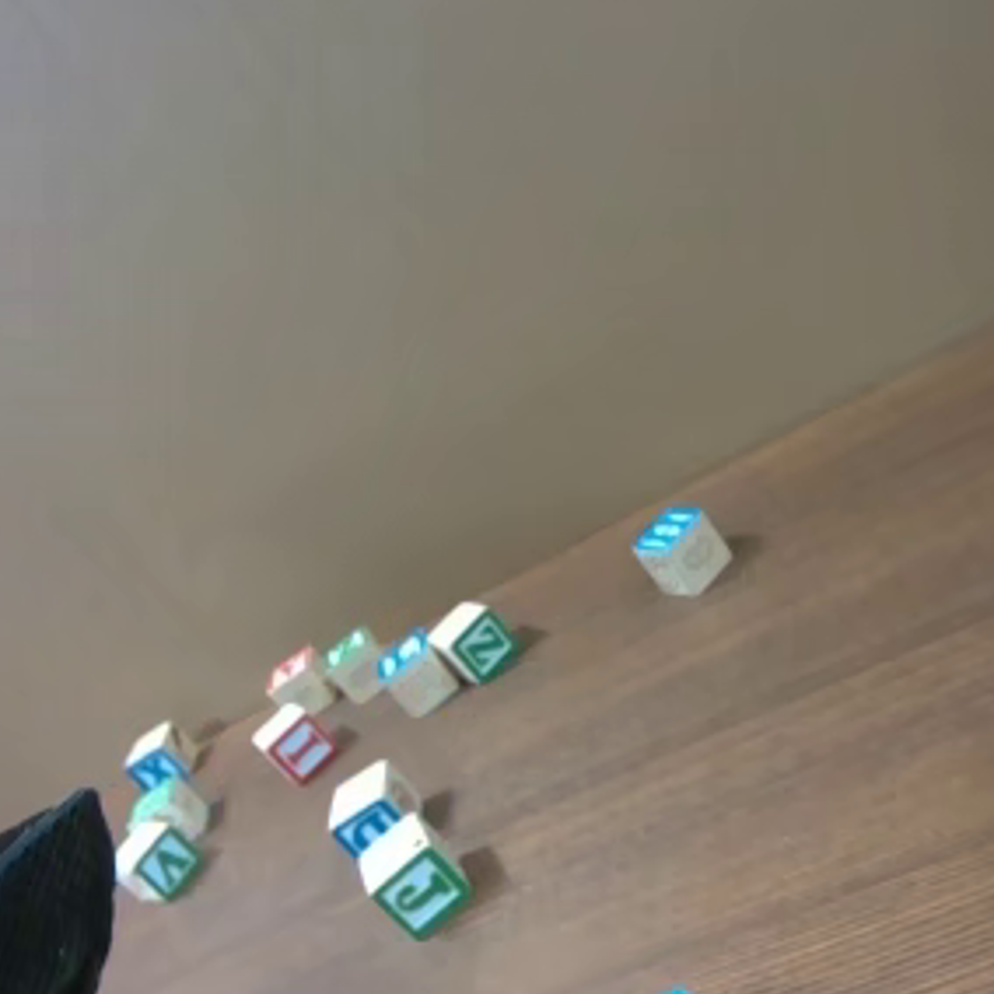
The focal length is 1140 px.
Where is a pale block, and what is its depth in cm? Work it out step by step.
Position in the image: (372, 799)
Edges: (333, 831), (405, 781)
Size in the image = √((405 − 333)² + (831 − 781)²) = 88 px
Real size ≈ 3.6 cm
Depth = focal length × real size ÷ size in the image = 1140 × 3.6 ÷ 88 = 46.6 cm
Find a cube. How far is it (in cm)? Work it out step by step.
Position in the image: (411, 873)
Edges: (381, 839), (448, 919)
Size in the image = √((448 − 381)² + (919 − 839)²) = 104 px
Real size ≈ 4.1 cm
Depth = focal length × real size ÷ size in the image = 1140 × 4.1 ÷ 104 = 44.9 cm
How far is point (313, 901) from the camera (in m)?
0.510
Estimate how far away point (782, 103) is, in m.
0.564
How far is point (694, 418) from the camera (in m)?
0.643
